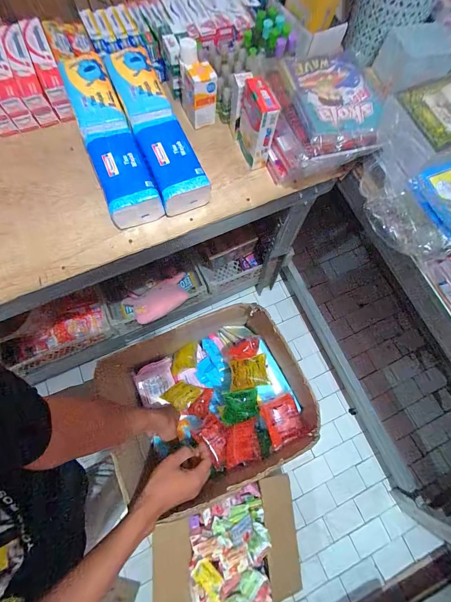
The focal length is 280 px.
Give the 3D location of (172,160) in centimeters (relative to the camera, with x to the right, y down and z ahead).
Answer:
(-10.5, -28.1, 55.6)

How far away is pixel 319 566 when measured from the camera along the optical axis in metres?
1.06

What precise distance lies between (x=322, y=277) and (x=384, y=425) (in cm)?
73.8

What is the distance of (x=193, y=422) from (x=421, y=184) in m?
0.72

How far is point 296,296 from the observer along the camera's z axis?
4.560ft

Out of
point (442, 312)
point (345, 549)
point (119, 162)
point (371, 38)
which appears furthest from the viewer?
point (442, 312)

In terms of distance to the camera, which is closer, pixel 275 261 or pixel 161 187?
pixel 161 187

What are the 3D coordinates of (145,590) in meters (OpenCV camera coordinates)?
(-0.290, 1.058, 1.009)

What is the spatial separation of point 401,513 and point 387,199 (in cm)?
125.0

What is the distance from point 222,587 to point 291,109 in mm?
1315

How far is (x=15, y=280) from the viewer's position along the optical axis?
54.0 cm

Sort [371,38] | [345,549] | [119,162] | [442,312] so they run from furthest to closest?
[442,312]
[345,549]
[371,38]
[119,162]

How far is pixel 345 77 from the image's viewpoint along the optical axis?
579 millimetres

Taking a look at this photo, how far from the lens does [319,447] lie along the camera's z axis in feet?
3.93

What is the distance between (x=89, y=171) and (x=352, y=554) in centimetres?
157.6

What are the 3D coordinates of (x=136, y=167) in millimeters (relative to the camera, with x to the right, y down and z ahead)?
(-175, -261, 543)

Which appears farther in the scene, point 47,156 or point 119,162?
point 47,156

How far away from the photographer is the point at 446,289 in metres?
0.56

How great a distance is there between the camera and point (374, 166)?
1.913ft

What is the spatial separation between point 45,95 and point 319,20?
0.65m

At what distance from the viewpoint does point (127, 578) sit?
102.6 centimetres

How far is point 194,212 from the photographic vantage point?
0.61 meters

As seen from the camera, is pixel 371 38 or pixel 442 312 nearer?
pixel 371 38
